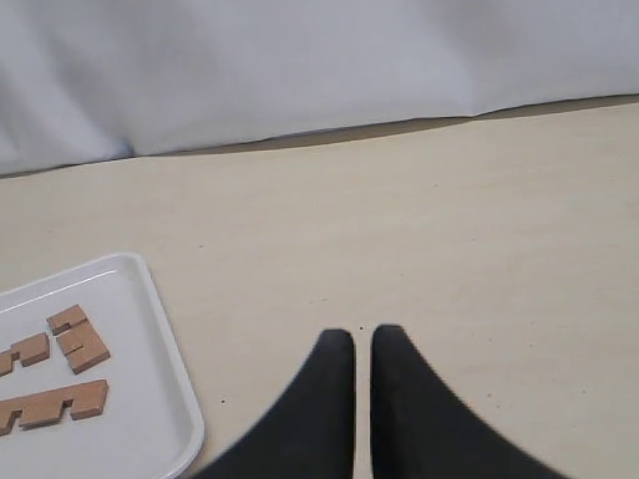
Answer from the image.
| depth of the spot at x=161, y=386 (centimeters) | 40.6 |
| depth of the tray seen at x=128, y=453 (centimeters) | 36.6 |
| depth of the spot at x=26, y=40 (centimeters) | 67.1 |
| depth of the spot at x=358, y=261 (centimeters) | 48.7 |
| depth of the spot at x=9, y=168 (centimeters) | 74.6 |
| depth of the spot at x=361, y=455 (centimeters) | 34.1 |
